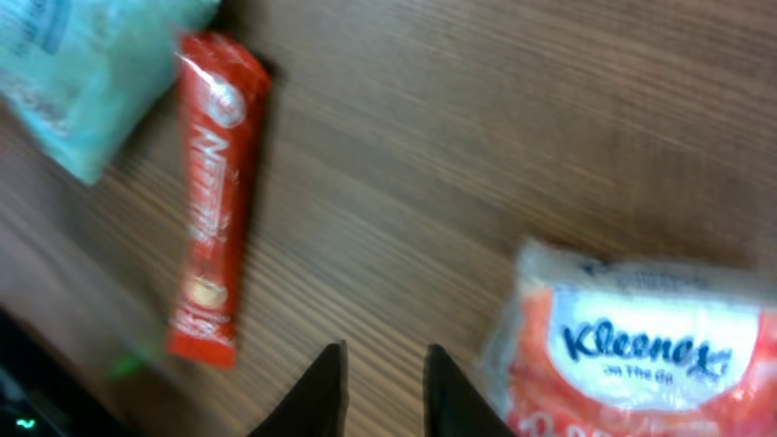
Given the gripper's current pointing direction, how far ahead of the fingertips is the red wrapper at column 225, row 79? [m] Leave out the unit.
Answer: 0.068
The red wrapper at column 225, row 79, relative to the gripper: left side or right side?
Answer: left
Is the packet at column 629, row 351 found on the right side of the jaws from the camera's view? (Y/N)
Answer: Y
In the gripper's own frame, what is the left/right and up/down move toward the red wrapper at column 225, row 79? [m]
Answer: 0.055 left, 0.058 up
